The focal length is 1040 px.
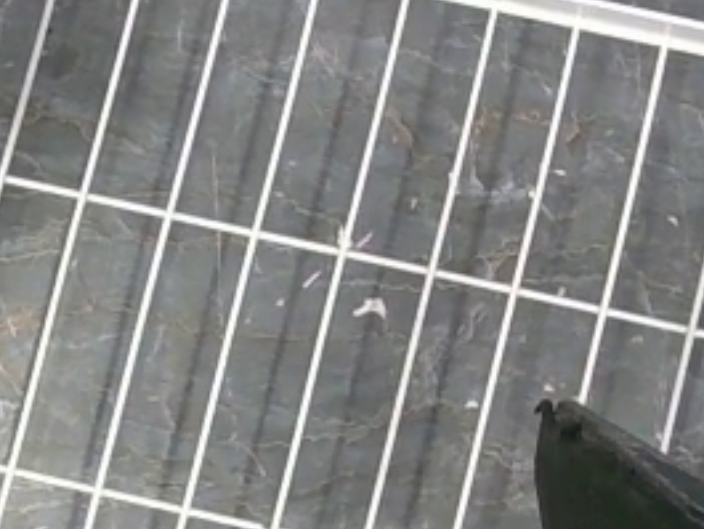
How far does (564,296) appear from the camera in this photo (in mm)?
357

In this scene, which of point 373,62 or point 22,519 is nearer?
point 22,519

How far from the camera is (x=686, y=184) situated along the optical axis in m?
0.364

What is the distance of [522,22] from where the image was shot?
0.367 m

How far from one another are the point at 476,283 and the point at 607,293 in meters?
0.044

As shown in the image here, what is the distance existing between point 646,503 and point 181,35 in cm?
28.5

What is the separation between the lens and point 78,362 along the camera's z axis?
0.344m

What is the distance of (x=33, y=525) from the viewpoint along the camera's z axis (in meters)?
0.337

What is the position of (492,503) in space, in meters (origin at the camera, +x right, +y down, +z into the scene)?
(0.047, 0.080, 0.348)

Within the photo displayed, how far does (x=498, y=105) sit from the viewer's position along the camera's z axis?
14.30 inches

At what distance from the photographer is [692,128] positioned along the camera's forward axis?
1.202 feet

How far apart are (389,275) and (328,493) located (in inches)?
3.00

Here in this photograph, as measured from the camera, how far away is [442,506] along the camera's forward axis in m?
0.347

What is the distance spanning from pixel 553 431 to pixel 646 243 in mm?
232

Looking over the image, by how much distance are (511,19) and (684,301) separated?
0.370 feet

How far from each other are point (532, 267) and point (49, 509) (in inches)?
7.18

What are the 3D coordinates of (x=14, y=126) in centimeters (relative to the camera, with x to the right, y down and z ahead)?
(-11.6, -4.7, 35.0)

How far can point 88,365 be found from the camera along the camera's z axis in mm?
344

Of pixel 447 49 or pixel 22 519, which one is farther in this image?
pixel 447 49

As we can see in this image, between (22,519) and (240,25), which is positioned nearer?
(22,519)

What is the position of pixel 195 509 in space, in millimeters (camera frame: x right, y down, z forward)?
(-53, 82, 341)
